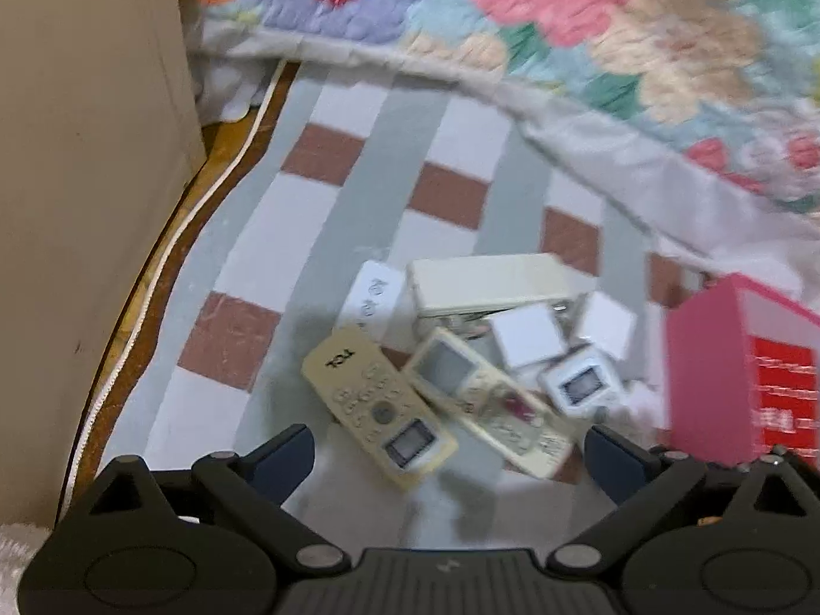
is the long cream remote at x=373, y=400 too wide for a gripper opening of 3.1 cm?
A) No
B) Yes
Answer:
B
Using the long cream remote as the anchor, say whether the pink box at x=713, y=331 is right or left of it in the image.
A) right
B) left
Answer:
A
